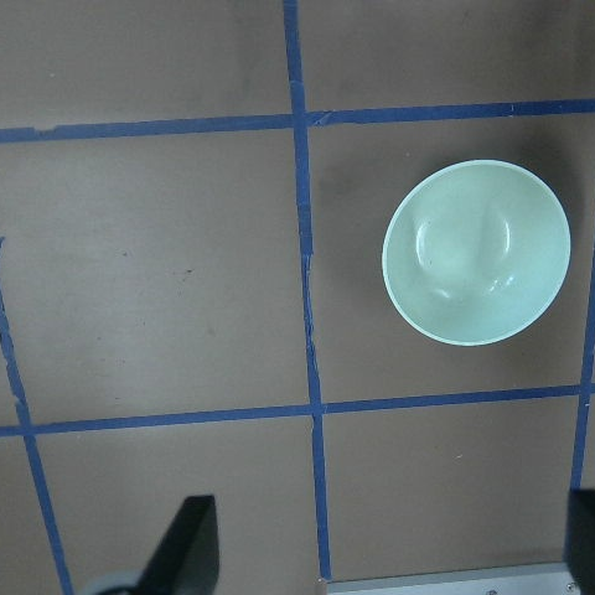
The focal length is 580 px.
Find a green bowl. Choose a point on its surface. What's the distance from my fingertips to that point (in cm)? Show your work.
Where the fingertips would meet: at (388, 505), depth: about 16.0 cm
Green bowl: at (476, 241), depth: about 45.8 cm
Forward = object depth - fingertip depth = 45.8 - 16.0 = 29.8 cm
Right of the fingertips: about 9.2 cm
Down from the fingertips: about -10.3 cm
Straight-line distance = sqrt(forward^2 + right^2 + down^2) = sqrt(29.8^2 + 9.2^2 + (-10.3)^2) = 32.8 cm
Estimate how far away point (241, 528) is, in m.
0.54
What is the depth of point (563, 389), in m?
0.51
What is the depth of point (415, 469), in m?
0.53
